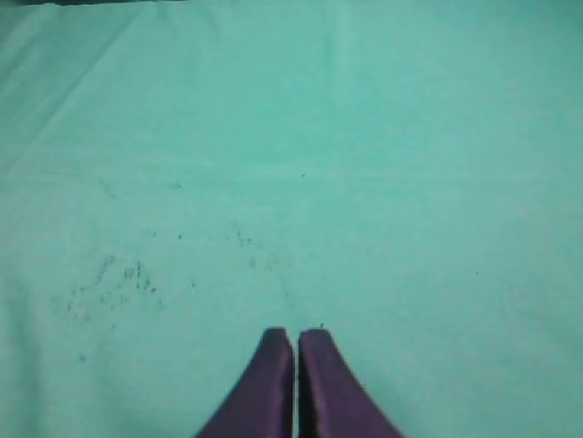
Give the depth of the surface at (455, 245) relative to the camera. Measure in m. 0.332 m.
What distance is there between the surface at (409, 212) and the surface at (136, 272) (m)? 0.167 m.
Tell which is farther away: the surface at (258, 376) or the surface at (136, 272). The surface at (136, 272).
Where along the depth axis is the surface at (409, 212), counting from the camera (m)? 0.358 m.
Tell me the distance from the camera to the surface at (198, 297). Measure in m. 0.324 m.
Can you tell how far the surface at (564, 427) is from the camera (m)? 0.247 m.
